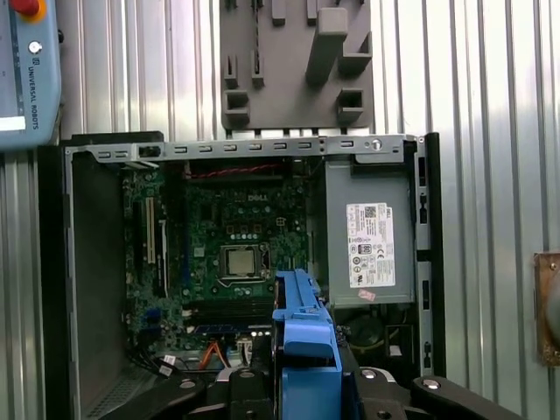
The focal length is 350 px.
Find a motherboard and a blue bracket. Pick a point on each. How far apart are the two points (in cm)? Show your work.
Motherboard: pixel (208, 241), depth ~ 45.9 cm
Blue bracket: pixel (311, 389), depth ~ 11.7 cm
Offset across the image ~ 10.8 cm
Depth offset = 45.9 - 11.7 = 34.2 cm
Total distance = sqrt(offset across the image**2 + depth offset**2) = sqrt(10.8**2 + 34.2**2) = 35.9 cm
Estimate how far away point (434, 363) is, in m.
0.310
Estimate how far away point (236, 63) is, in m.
0.459
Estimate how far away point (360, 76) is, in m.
0.474
